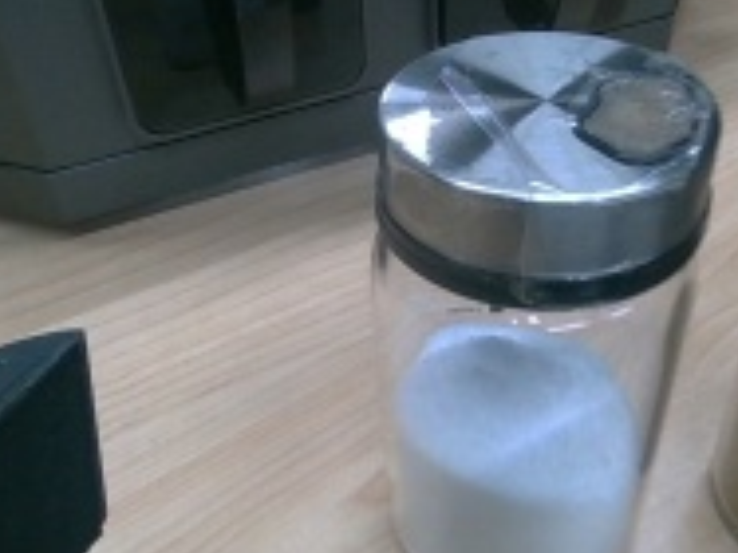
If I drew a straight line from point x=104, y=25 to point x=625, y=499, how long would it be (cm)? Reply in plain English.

The estimated distance from point x=625, y=499 to point x=104, y=25 is 18.6 cm.

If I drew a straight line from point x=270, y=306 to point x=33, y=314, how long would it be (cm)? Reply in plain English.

The estimated distance from point x=33, y=314 to point x=270, y=306 is 7.0 cm.

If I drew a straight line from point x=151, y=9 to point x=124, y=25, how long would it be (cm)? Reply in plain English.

The estimated distance from point x=124, y=25 to point x=151, y=9 is 0.9 cm.

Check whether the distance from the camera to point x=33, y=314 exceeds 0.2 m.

yes

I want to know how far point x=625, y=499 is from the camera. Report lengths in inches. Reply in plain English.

Point x=625, y=499 has a depth from the camera of 6.3 in.

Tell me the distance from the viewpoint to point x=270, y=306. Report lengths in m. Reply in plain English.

The distance between the lens and point x=270, y=306 is 0.255 m.

